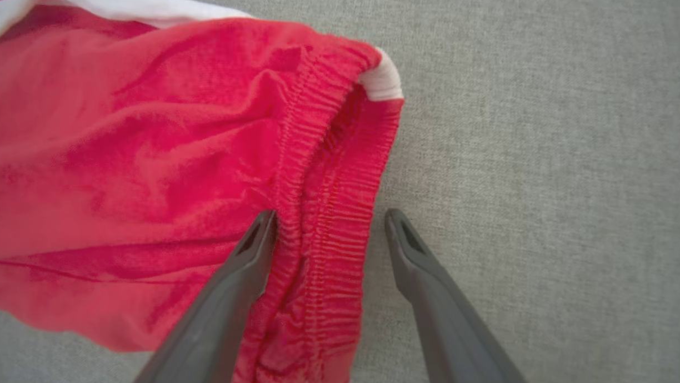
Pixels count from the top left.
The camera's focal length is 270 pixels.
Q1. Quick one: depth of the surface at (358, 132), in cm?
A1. ~10.2 cm

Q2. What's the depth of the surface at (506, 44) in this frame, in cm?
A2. ~11.2 cm

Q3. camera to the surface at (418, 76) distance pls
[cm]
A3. ~11.2 cm

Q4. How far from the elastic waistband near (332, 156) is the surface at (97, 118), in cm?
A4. ~10.7 cm

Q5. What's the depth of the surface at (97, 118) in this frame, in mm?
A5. ~115 mm

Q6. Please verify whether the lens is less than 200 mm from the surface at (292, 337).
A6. Yes

